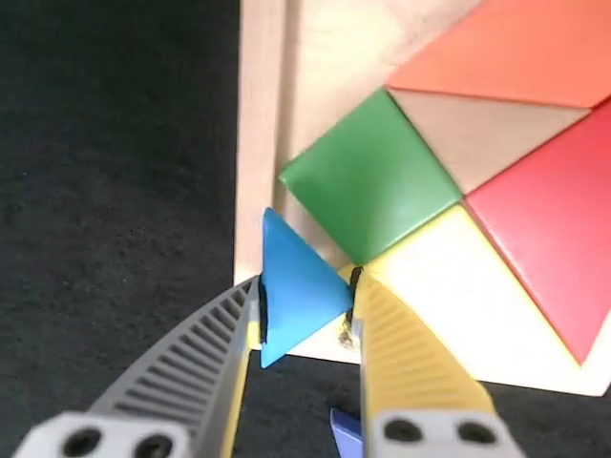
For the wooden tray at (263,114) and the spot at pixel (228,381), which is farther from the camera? It would be the wooden tray at (263,114).
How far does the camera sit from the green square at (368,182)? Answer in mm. Maybe 119 millimetres.
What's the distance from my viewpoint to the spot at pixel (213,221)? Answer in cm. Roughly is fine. Maybe 13 centimetres.
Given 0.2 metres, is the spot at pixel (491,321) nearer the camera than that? Yes
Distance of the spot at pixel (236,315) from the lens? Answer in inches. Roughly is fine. About 4 inches from the camera.
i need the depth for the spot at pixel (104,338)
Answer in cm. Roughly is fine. Close to 16 centimetres.
